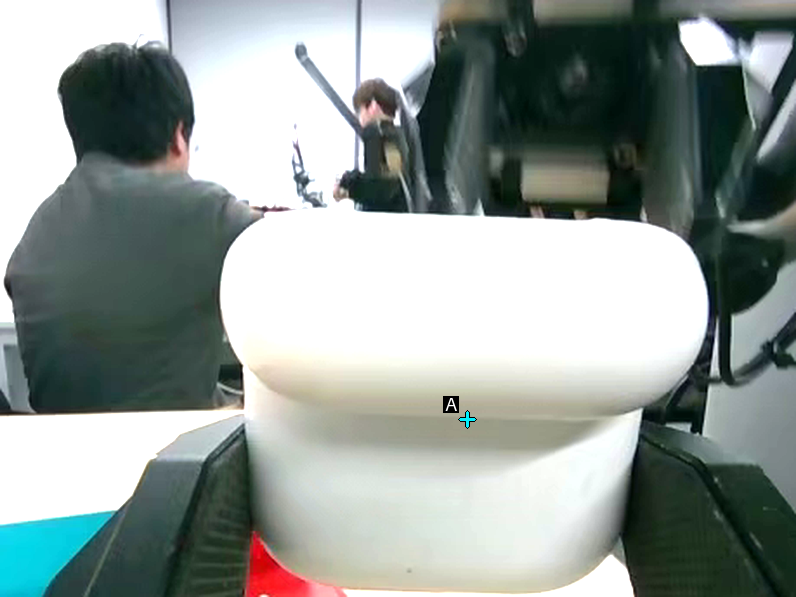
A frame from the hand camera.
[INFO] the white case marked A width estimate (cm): 4.8
